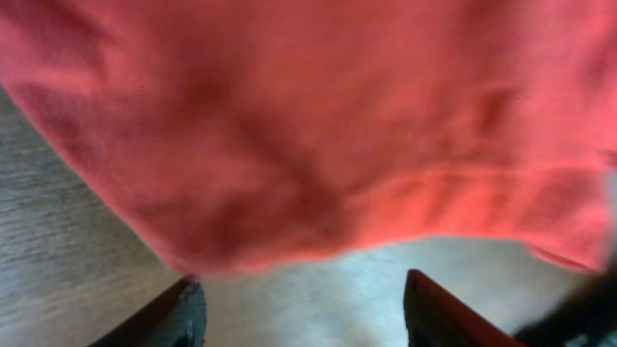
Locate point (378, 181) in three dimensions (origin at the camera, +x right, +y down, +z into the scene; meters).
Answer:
(0.027, 0.003, 0.126)

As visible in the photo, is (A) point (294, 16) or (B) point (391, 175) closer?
(A) point (294, 16)

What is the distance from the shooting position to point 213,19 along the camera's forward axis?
3.24 inches

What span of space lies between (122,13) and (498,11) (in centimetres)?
12.2

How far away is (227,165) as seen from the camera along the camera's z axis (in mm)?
100

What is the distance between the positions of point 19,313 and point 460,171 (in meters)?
0.162

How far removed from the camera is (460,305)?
0.072 m

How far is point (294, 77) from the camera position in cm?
9.8

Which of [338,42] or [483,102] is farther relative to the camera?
[483,102]

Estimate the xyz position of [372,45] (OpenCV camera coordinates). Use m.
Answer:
(0.020, -0.040, 0.104)

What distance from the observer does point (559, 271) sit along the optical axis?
0.234m

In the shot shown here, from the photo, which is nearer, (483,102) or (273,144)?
(273,144)

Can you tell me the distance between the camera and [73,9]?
71 mm

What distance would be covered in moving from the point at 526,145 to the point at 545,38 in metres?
0.047

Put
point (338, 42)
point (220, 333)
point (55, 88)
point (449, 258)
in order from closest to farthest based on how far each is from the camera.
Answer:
point (55, 88), point (338, 42), point (220, 333), point (449, 258)

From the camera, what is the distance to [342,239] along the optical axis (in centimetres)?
13.1

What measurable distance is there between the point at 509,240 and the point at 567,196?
0.043 meters

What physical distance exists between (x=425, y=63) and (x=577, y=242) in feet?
0.610

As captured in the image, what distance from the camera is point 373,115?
0.116 m

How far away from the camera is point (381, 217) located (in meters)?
0.136

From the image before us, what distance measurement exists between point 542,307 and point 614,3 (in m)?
0.207

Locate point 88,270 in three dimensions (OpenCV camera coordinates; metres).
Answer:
(-0.064, 0.028, 0.096)

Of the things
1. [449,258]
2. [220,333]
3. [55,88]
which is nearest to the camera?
[55,88]
